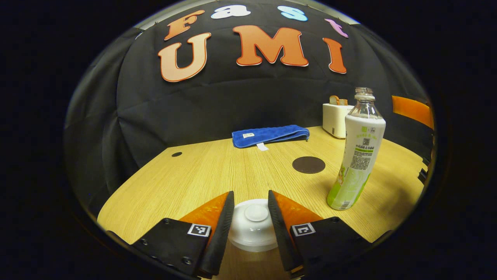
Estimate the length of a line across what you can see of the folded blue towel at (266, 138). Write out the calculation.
Real span: about 34.4 cm
Edges: (232, 142), (309, 134)
Apparent span = sqrt((309 - 232)^2 + (142 - 134)^2) = 77 px
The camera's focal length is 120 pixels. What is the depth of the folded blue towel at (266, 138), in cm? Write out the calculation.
Distance = focal length * real span / apparent span = 120 * 34.4 / 77 = 53.6 cm
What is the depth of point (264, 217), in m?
0.105
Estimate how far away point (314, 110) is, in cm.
56.4
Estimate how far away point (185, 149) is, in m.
0.585
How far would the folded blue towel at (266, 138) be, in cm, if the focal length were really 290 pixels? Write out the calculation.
Distance = focal length * real span / apparent span = 290 * 34.4 / 77 = 129.6 cm
